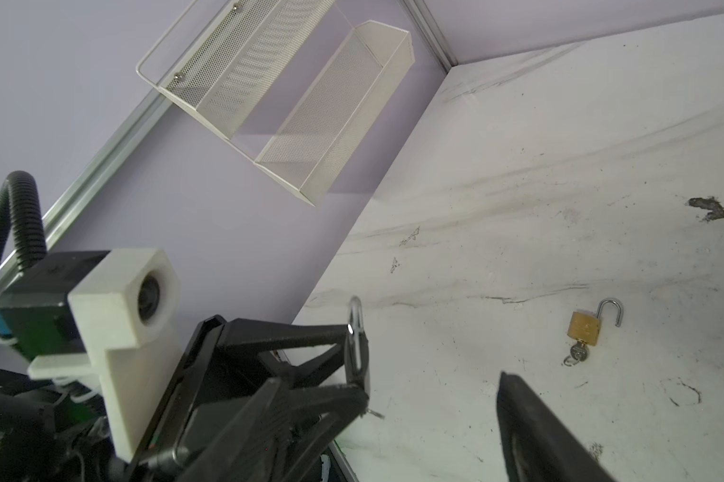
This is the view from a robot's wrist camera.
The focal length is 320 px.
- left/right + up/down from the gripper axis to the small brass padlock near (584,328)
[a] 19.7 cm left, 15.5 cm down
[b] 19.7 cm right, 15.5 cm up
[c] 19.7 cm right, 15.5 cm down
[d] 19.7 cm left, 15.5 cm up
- [c] 19.7 cm right, 15.5 cm down
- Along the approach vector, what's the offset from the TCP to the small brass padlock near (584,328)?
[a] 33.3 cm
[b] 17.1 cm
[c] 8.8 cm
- [b] 17.1 cm
